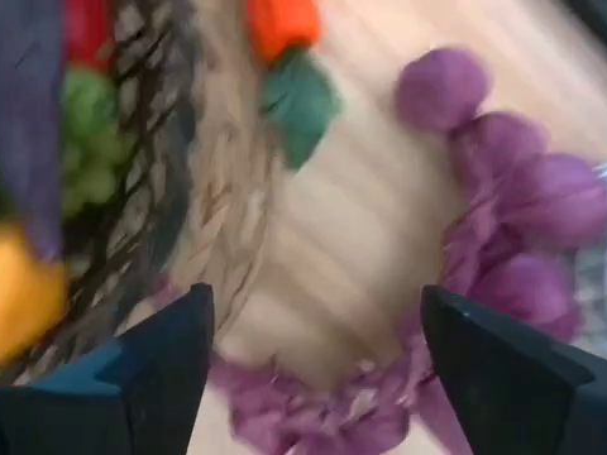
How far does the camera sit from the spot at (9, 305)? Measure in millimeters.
143 mm or so.
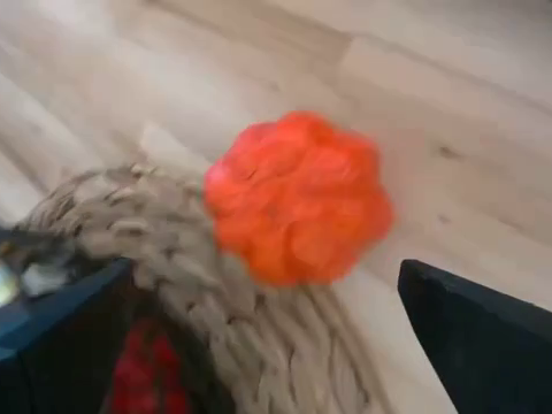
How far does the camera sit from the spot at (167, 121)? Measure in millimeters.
243 mm or so.
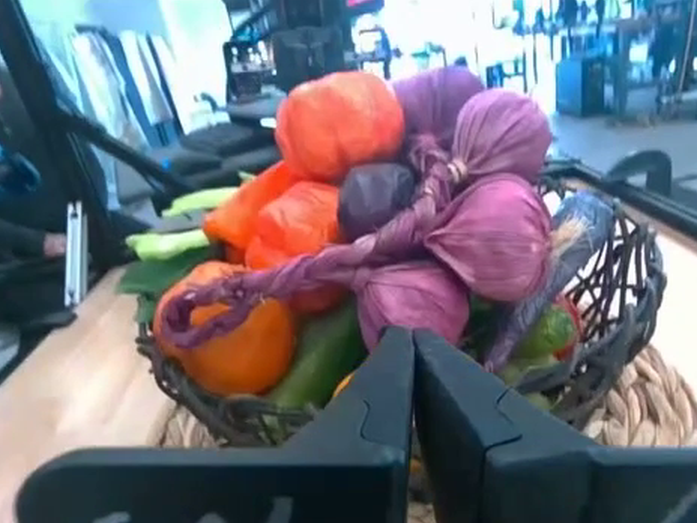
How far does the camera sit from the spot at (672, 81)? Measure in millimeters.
4128 mm or so.
